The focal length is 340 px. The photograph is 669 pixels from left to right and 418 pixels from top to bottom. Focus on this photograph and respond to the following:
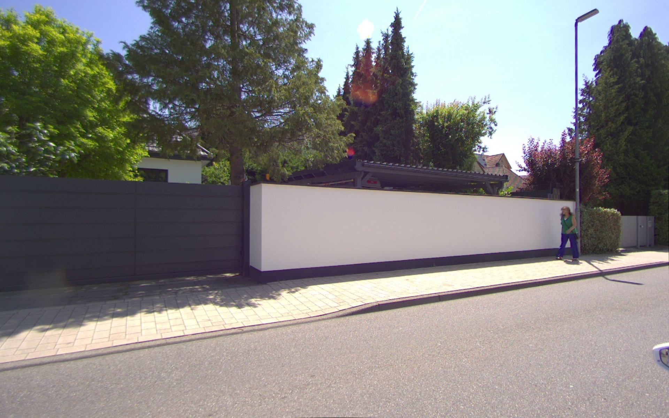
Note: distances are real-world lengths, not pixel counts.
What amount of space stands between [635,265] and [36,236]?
48.0 ft

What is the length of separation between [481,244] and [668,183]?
1781 centimetres

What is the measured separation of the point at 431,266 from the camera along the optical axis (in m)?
8.42

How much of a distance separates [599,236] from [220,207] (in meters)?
14.3

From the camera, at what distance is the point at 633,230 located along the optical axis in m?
16.6

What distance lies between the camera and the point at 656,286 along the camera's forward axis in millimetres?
7330

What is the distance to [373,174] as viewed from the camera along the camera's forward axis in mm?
10956

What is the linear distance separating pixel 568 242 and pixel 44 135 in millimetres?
16046

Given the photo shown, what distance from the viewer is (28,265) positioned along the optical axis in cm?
546

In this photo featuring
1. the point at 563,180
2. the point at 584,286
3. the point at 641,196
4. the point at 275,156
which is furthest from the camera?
the point at 641,196

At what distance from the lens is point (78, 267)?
5.80m

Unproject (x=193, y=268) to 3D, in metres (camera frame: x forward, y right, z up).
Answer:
(6.66, -2.79, -1.05)

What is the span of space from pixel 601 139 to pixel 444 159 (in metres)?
10.6

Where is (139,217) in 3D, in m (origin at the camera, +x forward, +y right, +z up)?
(6.25, -3.59, -0.10)

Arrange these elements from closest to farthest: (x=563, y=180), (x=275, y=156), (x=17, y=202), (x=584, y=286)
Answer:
(x=17, y=202), (x=584, y=286), (x=275, y=156), (x=563, y=180)

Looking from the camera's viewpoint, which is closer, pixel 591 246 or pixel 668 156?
pixel 591 246

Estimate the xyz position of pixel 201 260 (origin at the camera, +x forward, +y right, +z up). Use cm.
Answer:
(677, -268, -93)

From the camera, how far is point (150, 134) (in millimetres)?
6947

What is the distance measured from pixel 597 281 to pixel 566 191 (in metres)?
6.49

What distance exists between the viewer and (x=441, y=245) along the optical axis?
903 centimetres

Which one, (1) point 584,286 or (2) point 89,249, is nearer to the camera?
(2) point 89,249

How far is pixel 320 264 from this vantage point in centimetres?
717

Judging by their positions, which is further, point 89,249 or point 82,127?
point 82,127
